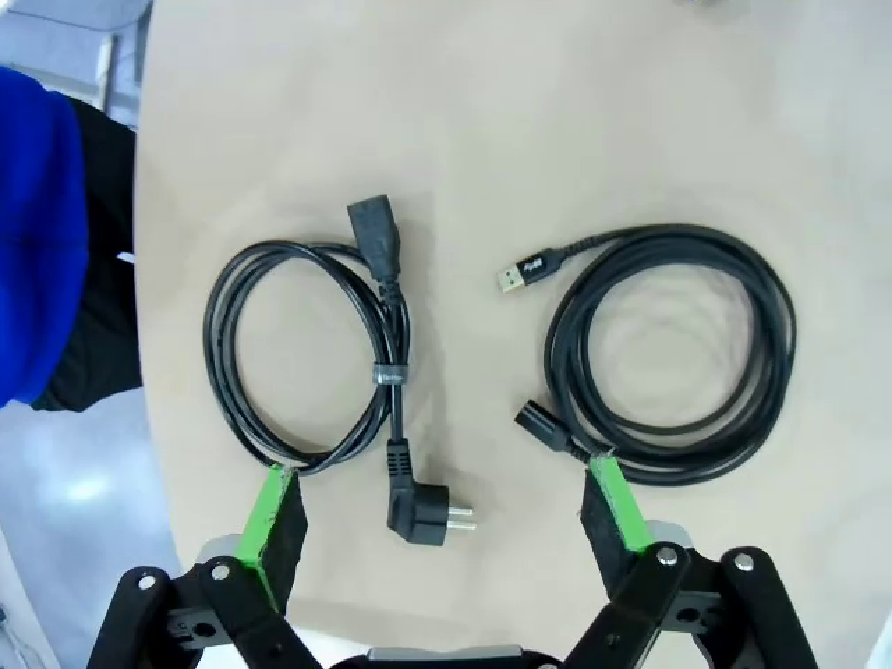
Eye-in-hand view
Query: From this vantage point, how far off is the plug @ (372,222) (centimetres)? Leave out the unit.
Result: 26
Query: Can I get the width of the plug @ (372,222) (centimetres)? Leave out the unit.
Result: 2
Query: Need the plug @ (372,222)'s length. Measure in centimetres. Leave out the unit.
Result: 5
